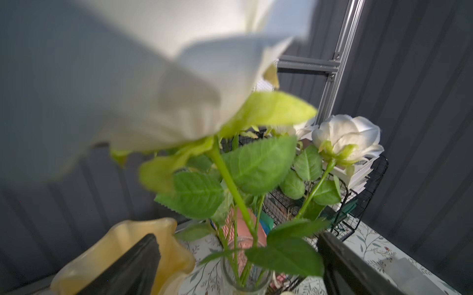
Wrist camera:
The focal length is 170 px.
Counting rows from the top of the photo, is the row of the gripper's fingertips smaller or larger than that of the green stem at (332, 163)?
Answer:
The row number is larger for the gripper's fingertips.
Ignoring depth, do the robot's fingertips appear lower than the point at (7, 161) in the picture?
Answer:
Yes.
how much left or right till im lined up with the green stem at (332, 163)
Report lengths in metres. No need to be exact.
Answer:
Close to 0.12 m to the right.
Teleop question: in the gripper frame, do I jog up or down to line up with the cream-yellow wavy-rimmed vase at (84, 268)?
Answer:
It's down.
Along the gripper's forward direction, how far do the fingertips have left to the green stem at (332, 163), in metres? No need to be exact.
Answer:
It's 0.11 m.
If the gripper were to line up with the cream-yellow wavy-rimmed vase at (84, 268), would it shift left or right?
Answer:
It's left for the cream-yellow wavy-rimmed vase at (84, 268).
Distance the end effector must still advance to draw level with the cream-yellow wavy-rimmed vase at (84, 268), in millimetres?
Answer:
Still 56 mm.
